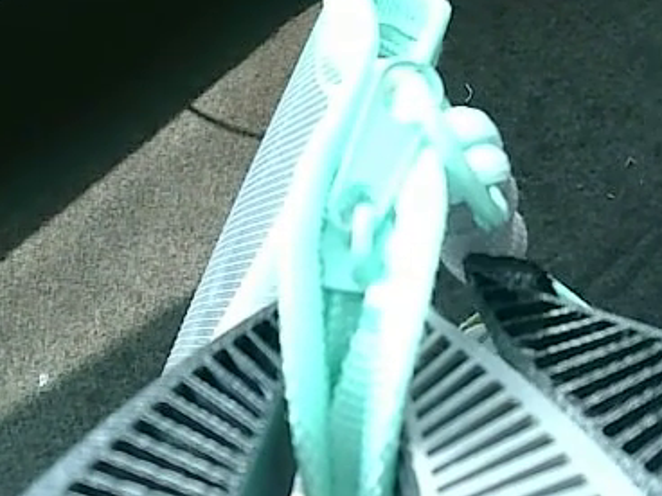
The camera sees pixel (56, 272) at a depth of 11 inches.
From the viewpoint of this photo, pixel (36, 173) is 11 inches away.
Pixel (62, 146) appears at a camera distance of 11 inches.
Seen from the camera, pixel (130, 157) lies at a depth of 11 inches.
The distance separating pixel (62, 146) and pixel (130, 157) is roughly 1 inch.
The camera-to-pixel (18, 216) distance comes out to 11 inches.
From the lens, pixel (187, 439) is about 4 inches away.
